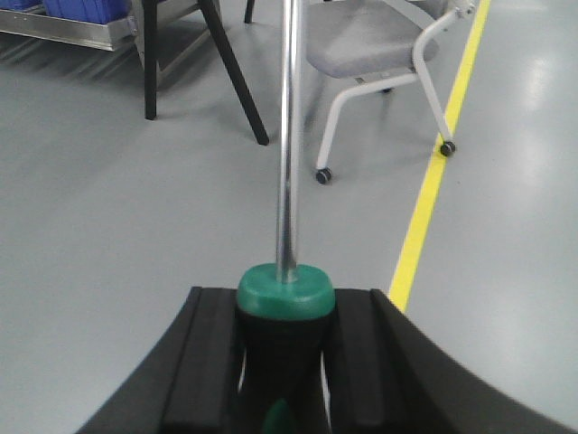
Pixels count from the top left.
Tell me how far into the scene the surface at 512,43 sits, measured from the camera. Report lengths in m. Leave out the unit.
Answer: 2.38
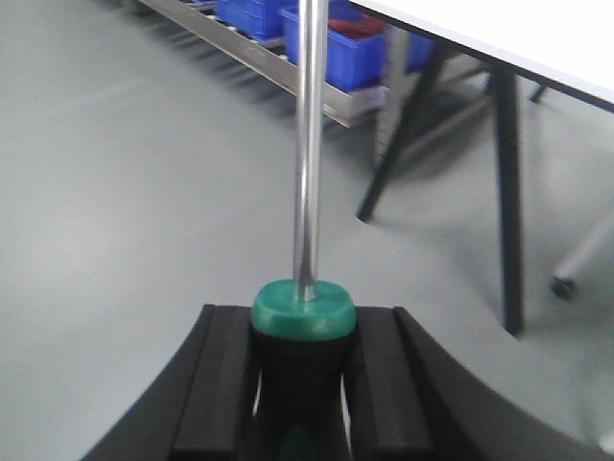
Tell me how far into the scene the surface at 43,189 sits, measured from the camera. Report lengths in m. Leave out the unit.
Answer: 1.75
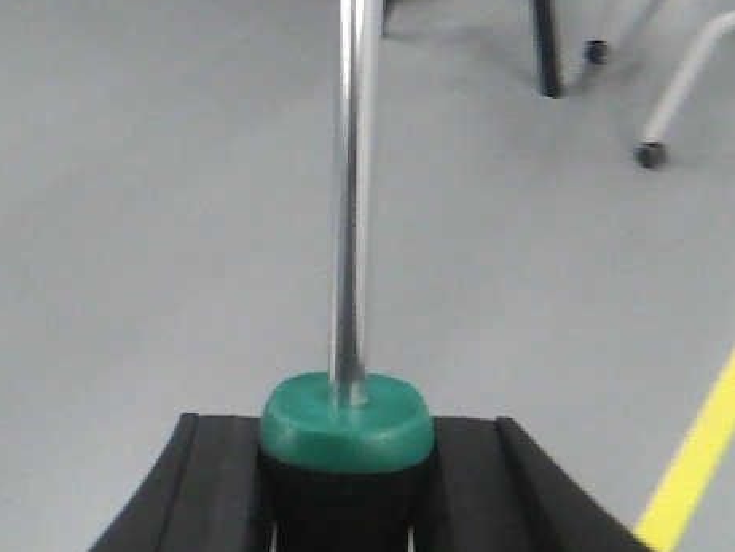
Tell me how far into the scene the surface at 0,70 sits, measured from the camera. Report lengths in m. Leave out the unit.
Answer: 2.13
